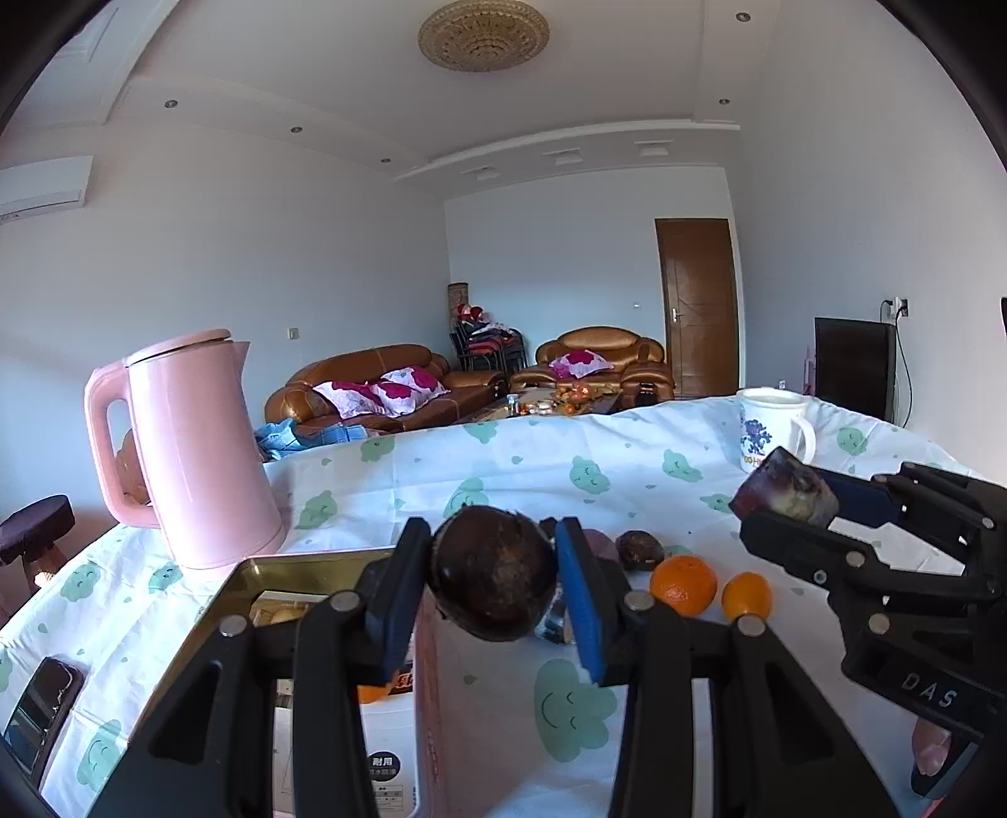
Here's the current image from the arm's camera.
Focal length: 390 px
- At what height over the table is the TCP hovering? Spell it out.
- twelve centimetres
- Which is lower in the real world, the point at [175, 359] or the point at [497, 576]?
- the point at [497, 576]
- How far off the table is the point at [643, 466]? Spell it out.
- zero centimetres
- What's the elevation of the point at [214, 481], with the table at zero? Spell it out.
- nine centimetres
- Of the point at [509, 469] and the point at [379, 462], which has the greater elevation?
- the point at [379, 462]
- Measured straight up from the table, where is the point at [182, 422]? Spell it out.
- fifteen centimetres
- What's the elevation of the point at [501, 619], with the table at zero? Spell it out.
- eleven centimetres
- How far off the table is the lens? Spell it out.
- nineteen centimetres
